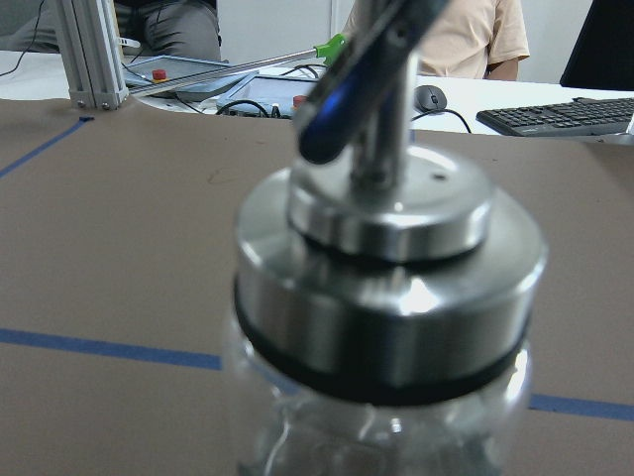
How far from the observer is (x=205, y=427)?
0.740ft

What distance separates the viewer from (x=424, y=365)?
7.90 inches

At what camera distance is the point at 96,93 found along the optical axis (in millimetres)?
575

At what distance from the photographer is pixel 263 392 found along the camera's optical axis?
0.770ft

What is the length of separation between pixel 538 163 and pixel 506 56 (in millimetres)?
1137

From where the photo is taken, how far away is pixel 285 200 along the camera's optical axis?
0.219 meters

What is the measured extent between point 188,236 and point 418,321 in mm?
231

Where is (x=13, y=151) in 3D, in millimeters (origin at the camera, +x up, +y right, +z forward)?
(92, -329, 492)

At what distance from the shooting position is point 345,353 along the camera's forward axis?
0.643ft

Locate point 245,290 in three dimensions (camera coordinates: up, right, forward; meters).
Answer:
(-0.026, -0.035, 0.219)

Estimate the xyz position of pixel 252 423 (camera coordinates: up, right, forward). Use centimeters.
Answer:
(-9.2, -3.3, 22.6)

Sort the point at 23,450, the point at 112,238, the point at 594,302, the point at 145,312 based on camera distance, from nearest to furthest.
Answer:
the point at 23,450 < the point at 145,312 < the point at 594,302 < the point at 112,238

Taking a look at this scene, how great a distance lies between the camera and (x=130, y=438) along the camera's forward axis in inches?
8.66

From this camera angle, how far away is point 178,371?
0.254 metres

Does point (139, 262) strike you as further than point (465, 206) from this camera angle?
Yes

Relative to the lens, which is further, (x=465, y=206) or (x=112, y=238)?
(x=112, y=238)

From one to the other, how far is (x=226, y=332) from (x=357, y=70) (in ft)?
0.576

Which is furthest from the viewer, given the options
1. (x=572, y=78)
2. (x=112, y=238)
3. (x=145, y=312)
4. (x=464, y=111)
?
(x=464, y=111)

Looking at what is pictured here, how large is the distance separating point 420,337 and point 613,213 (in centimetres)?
32.6

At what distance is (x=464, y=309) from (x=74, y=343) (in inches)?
8.65

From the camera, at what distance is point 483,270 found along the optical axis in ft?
0.692

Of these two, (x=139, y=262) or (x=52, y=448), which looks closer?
(x=52, y=448)

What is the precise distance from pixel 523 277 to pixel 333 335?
10.8 centimetres
